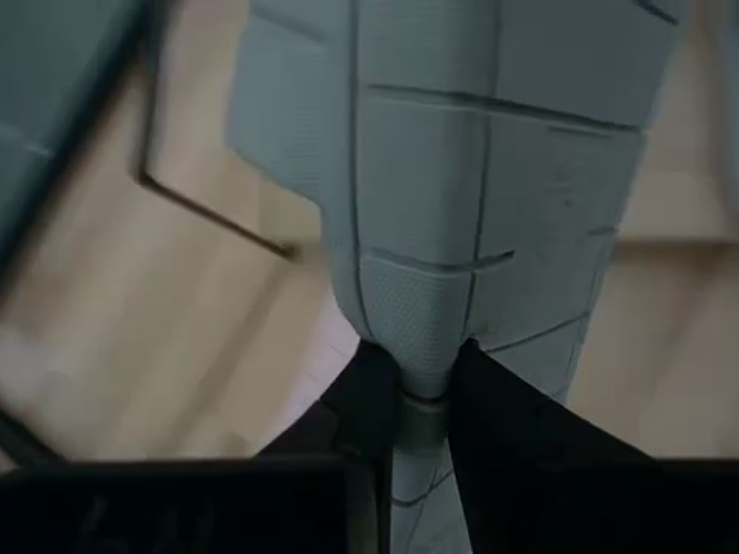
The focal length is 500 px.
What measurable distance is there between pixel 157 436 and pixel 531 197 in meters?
0.406

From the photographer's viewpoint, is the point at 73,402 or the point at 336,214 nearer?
the point at 336,214

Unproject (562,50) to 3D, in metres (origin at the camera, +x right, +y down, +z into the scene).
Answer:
(0.033, -0.039, 0.085)

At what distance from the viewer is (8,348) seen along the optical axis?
462 mm

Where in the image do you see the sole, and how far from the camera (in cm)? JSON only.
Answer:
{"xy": [405, 353], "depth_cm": 9.0}

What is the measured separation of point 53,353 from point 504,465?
49.1 cm

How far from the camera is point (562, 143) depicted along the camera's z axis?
96 millimetres

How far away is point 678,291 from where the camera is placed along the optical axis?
33.6 centimetres

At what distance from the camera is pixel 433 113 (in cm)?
7.4

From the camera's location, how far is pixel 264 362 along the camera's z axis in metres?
0.399

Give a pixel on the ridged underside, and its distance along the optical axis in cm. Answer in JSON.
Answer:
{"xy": [493, 154], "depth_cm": 8.1}

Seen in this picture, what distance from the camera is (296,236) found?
14.22 inches

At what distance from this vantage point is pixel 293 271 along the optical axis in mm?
404

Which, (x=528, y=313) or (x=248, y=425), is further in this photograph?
(x=248, y=425)

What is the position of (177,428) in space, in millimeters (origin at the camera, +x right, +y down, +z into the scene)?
(-158, 125, 408)

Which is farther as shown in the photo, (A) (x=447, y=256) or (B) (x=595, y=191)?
(B) (x=595, y=191)

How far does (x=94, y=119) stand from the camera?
1.590ft

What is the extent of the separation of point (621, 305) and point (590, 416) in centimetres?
7.9

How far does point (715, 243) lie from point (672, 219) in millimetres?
29
